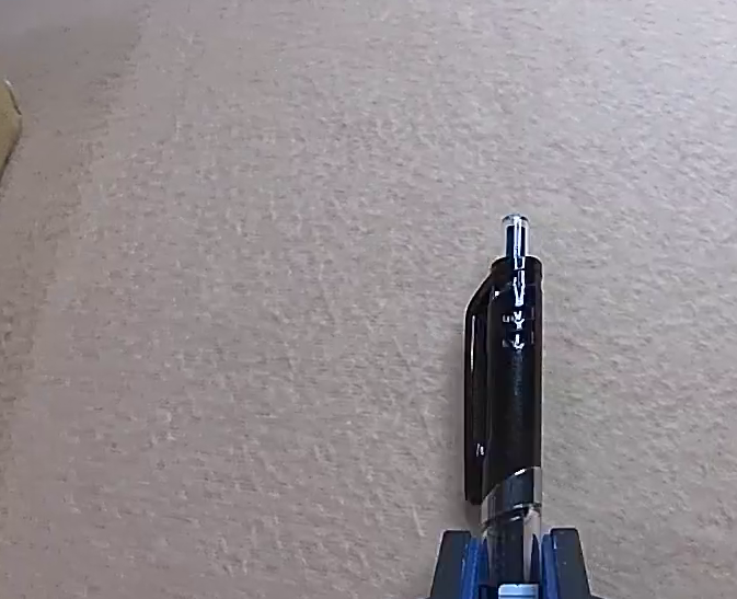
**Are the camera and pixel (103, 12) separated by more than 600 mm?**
no

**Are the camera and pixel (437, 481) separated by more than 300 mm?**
no

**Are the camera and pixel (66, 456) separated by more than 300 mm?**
no

